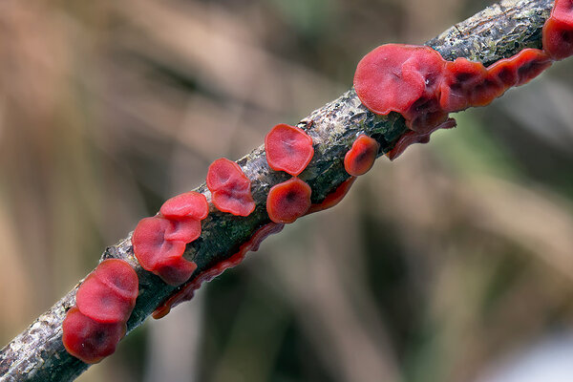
* **the crimson fungus cap at column 397, row 76 width (real):** 10 millimeters
* **the crimson fungus cap at column 397, row 76 distance to camera:** 89 millimeters
